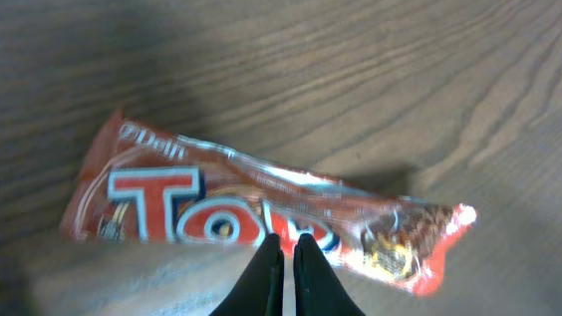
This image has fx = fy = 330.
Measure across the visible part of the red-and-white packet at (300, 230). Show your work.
Real span ≈ 16.6 cm
Edge pixels: (80, 170), (444, 269)
Span in the image = √((444 − 80)² + (269 − 170)²) = 377 px
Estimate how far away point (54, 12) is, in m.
0.133
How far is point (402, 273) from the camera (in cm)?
14.3
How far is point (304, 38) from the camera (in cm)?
17.6
